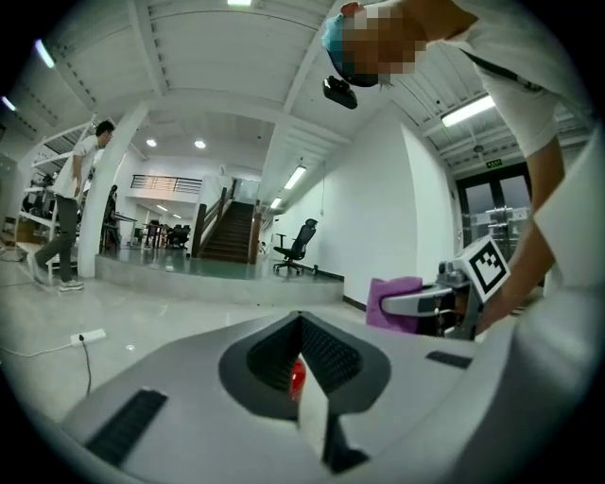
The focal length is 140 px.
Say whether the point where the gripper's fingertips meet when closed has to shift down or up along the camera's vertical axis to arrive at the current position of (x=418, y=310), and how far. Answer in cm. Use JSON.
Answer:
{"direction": "down", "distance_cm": 3.8}

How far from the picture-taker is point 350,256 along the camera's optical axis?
198.9 centimetres

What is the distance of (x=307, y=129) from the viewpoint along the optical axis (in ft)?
6.813

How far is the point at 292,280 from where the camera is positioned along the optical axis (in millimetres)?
1907

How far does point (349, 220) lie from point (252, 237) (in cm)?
233.7

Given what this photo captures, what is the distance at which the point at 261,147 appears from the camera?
5951 mm

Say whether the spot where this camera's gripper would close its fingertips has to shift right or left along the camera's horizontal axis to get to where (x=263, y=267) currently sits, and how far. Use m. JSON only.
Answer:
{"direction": "left", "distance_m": 0.793}

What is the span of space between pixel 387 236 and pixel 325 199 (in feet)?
5.555

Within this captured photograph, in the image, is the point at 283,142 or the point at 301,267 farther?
the point at 301,267

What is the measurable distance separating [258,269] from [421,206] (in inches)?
100.61

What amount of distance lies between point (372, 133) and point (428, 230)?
1.592 meters

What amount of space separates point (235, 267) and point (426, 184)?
3185mm

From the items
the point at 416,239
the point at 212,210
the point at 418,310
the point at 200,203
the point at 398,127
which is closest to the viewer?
the point at 418,310

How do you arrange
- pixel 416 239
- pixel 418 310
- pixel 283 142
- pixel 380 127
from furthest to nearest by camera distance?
pixel 283 142 > pixel 380 127 > pixel 416 239 > pixel 418 310

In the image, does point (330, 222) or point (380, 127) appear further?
point (330, 222)

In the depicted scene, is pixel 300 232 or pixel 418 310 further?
pixel 300 232

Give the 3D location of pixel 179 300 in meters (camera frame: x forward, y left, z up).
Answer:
(1.200, 1.323, -0.636)

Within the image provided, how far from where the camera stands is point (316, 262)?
9.596ft

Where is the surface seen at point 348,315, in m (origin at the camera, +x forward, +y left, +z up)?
(1.473, -0.535, -0.840)

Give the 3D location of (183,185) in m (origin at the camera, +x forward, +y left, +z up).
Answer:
(5.641, 5.838, 2.789)

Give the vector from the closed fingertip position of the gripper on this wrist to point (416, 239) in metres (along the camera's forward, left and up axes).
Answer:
(1.023, -1.080, 0.072)

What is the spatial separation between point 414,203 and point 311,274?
1.998 metres

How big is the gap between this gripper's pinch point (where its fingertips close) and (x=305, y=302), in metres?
1.826

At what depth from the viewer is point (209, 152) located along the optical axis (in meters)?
5.867

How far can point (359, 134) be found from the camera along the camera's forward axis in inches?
77.75

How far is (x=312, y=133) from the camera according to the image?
225.8 cm

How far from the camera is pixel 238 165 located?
6.754 meters
